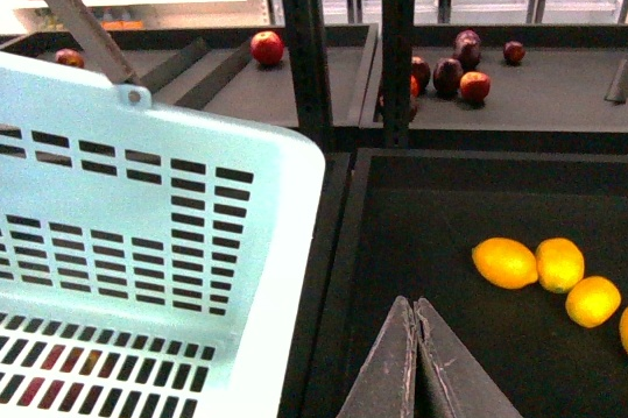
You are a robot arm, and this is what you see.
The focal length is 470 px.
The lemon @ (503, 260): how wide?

8.2 cm

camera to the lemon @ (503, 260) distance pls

63.5 cm

